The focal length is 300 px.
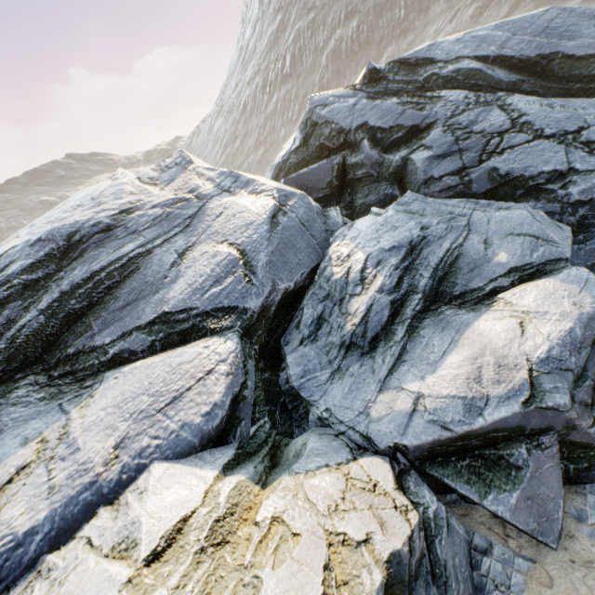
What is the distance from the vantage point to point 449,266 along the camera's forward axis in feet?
21.3

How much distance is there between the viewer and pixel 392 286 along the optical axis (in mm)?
6363

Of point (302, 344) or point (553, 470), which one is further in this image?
point (302, 344)

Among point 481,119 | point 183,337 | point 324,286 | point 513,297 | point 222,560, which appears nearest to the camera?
point 222,560

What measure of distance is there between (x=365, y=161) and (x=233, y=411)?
406 inches

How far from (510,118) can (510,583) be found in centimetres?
1163

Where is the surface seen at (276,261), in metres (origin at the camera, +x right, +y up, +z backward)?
(-0.49, 0.85, -7.03)

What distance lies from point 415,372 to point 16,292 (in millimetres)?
10156

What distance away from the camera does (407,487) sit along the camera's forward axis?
4.43 meters

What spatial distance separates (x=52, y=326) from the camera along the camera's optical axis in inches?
299

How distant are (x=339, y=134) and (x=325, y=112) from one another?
1.23 m

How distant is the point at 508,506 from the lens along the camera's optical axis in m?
3.90

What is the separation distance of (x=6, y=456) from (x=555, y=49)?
18.9 m

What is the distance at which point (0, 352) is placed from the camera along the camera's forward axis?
7.19 metres

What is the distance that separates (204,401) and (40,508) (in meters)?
2.43

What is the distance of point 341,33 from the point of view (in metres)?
66.2

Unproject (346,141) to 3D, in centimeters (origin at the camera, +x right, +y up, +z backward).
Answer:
(199, 633, -1210)

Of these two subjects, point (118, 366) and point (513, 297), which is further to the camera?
point (118, 366)

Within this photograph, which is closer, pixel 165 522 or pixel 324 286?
pixel 165 522

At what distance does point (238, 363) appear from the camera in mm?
5199

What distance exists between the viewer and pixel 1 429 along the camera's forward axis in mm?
5902

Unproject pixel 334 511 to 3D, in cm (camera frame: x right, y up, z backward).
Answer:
(45, -260, -361)

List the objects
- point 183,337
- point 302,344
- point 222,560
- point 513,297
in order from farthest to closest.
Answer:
point 302,344 → point 183,337 → point 513,297 → point 222,560
